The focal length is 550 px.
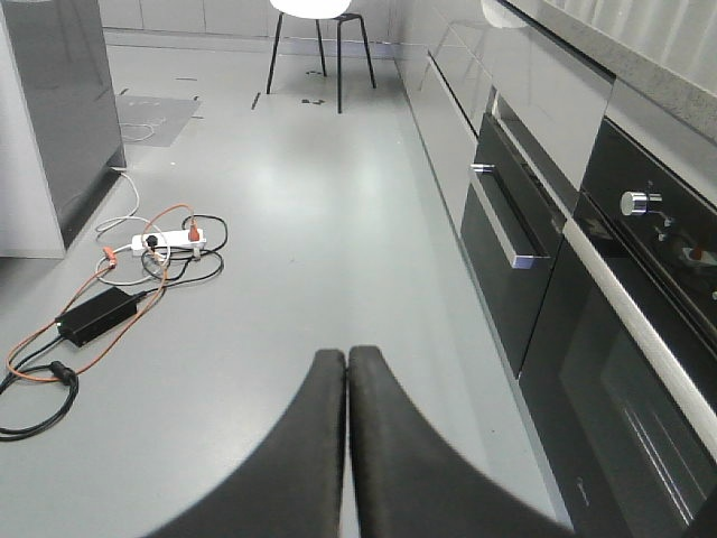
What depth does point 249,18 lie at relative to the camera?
3.623 m

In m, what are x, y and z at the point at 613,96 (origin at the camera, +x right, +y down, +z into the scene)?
(0.387, -0.215, 0.803)

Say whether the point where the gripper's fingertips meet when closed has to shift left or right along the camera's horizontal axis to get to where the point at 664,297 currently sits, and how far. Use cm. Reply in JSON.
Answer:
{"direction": "right", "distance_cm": 39.6}

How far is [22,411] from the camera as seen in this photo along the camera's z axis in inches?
47.15

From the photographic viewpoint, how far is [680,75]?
622 mm

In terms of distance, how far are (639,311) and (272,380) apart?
2.814 feet

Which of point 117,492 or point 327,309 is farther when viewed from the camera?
point 327,309

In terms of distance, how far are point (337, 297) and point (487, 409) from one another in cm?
52.5

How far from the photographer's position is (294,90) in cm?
316.9

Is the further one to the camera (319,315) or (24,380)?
(319,315)

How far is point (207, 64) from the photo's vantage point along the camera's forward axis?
348.3cm

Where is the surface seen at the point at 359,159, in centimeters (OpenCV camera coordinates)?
(6.3, -37.7, 242.1)

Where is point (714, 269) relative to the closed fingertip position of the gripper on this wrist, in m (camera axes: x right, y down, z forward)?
(0.399, -0.004, 0.482)

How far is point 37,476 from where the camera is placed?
42.28 inches

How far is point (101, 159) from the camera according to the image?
1.965 m

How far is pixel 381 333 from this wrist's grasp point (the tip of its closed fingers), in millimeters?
1380

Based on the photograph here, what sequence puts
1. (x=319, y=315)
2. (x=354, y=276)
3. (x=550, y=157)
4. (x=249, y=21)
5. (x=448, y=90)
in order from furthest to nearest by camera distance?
(x=249, y=21) → (x=448, y=90) → (x=354, y=276) → (x=319, y=315) → (x=550, y=157)

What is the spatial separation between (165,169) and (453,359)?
1415mm

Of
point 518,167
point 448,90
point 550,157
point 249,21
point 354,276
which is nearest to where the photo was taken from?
point 550,157

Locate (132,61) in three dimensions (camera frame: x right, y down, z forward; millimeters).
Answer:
(-1309, -1142, 3445)

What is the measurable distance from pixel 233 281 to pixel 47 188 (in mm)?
581

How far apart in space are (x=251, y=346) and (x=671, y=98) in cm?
107.0

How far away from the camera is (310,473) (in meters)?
0.071

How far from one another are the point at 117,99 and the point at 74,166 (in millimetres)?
1271

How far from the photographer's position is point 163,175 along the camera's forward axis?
218.5 cm

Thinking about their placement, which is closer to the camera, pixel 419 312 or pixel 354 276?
pixel 419 312

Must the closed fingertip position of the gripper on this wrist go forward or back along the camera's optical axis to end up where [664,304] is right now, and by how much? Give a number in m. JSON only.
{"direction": "forward", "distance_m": 0.566}
